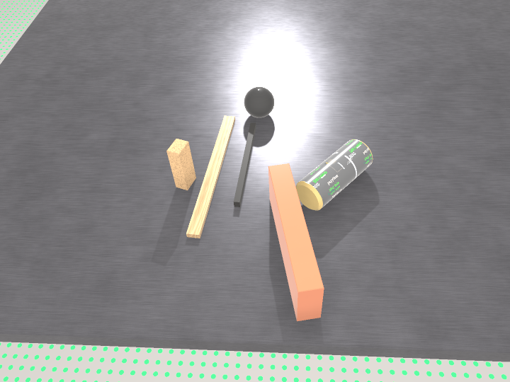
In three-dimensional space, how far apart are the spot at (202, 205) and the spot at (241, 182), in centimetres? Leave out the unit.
7.4
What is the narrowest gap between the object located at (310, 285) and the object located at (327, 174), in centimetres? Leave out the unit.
0.9
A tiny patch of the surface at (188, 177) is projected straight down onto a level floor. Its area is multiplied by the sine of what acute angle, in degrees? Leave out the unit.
0
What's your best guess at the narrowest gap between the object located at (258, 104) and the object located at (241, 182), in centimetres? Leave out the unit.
1.5
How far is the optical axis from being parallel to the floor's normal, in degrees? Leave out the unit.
42
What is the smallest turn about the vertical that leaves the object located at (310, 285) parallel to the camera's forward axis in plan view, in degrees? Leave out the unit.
5
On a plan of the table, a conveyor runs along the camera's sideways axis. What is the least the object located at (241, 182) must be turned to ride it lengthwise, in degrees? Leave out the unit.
82
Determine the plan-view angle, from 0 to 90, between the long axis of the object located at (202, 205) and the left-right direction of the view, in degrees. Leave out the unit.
81
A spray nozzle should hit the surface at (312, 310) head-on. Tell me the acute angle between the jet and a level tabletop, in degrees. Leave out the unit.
0
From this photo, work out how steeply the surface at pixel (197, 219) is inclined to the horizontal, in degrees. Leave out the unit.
0
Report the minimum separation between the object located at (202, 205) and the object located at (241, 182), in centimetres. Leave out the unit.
3.3
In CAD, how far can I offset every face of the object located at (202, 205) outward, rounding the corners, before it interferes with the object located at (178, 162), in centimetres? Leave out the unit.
1.6
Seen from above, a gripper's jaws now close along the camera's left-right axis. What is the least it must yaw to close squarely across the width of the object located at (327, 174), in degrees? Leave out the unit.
48
